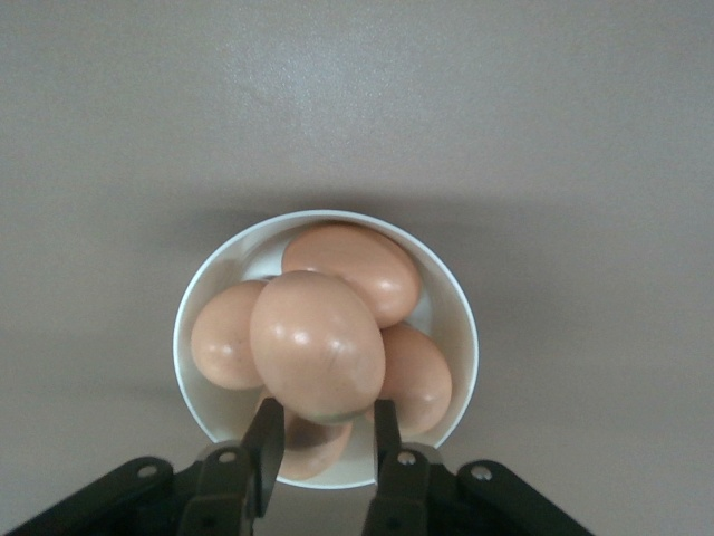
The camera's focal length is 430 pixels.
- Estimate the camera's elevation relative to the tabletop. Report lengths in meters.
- It's 0.197 m up.
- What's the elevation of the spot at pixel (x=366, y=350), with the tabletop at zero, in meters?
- It's 0.065 m up.
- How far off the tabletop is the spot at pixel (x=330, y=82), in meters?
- It's 0.000 m up.
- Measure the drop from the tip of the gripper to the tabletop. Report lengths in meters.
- I'd estimate 0.054 m.
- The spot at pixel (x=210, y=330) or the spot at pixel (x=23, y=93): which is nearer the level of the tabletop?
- The spot at pixel (x=23, y=93) is lower.
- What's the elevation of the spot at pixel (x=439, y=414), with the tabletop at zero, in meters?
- Its height is 0.051 m.
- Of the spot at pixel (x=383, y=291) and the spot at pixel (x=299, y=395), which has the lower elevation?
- It's the spot at pixel (x=383, y=291).
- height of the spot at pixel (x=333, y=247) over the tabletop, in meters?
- It's 0.039 m up.
